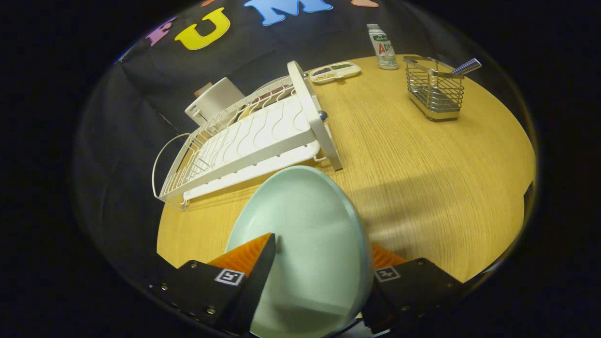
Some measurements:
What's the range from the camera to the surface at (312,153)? Close to 8.1 inches.
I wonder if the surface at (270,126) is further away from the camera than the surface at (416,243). yes
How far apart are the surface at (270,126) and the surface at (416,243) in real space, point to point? Approximately 13.4 inches.
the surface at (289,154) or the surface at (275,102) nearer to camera The surface at (289,154) is in front.
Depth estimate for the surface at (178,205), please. Depth: 13.2 inches.
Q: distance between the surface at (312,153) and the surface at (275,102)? Just about 11.5 inches.
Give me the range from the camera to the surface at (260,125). Somewhere near 13.8 inches.
